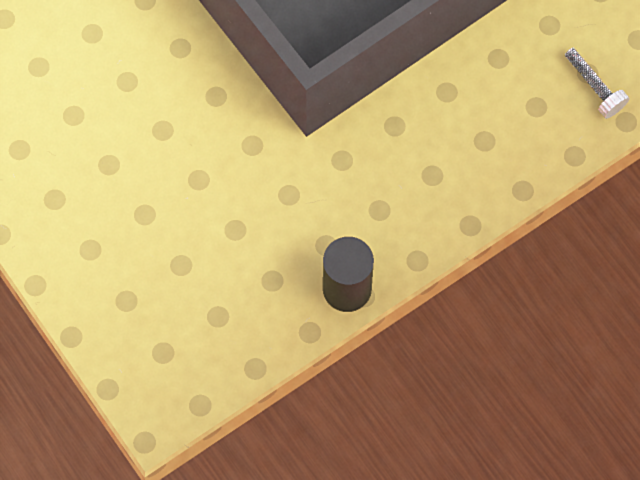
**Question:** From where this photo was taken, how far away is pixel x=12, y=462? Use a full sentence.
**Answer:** The camera is separated from pixel x=12, y=462 by 7.7 feet.

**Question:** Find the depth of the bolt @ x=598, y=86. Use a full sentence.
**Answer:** The z-distance from the camera to the bolt @ x=598, y=86 is 5.1 feet.

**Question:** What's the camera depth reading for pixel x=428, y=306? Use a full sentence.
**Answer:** The distance from the camera to pixel x=428, y=306 is 7.8 feet.

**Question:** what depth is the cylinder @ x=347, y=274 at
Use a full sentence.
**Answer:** The depth of the cylinder @ x=347, y=274 is 4.9 feet.

